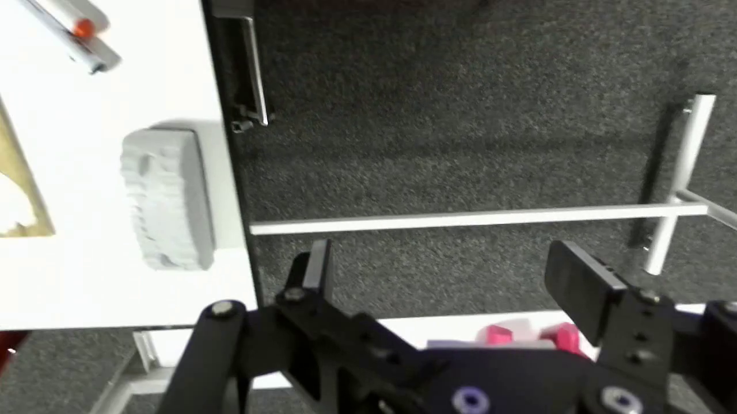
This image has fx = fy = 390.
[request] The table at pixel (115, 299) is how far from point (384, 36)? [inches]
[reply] ~34 inches.
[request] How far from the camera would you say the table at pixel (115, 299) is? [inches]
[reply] ~18 inches.
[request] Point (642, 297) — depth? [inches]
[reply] ~4 inches.
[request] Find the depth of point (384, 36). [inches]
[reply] ~41 inches.
